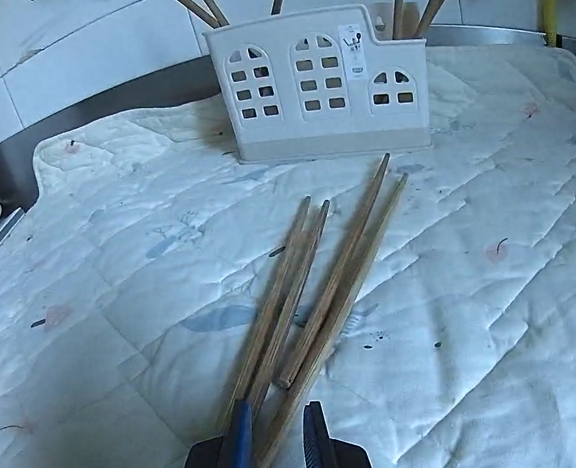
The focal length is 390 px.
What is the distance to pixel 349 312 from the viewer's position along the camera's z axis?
0.187m

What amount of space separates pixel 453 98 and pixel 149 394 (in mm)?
444

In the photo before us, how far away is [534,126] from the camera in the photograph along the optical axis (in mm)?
375

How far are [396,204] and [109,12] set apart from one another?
45.9cm

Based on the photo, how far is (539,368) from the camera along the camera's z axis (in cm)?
13.5

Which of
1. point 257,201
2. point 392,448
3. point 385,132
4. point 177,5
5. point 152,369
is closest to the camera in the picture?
point 392,448

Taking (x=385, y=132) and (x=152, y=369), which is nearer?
(x=152, y=369)

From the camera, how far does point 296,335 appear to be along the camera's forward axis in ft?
0.592

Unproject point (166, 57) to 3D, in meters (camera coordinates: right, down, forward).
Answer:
(-0.157, -0.246, 0.469)

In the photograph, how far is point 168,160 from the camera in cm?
46.8

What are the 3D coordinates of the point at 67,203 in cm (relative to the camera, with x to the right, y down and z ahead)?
(-28.3, -5.2, 44.6)

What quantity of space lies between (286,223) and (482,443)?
19.1cm

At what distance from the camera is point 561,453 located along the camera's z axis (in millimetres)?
100

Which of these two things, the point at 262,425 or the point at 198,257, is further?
the point at 198,257

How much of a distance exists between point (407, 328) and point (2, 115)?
0.689 metres

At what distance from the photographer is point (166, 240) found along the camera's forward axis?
0.950 feet

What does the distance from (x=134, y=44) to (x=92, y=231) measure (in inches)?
11.19

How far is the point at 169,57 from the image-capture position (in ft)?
1.541

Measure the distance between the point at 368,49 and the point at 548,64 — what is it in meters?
0.270

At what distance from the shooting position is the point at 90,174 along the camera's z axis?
0.505 m

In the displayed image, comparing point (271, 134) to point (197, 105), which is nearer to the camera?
point (271, 134)

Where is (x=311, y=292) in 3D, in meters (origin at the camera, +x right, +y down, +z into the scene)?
(0.012, 0.031, 0.206)

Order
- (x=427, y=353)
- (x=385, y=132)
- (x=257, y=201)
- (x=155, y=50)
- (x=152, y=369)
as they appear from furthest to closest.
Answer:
(x=155, y=50) > (x=385, y=132) > (x=257, y=201) > (x=152, y=369) > (x=427, y=353)
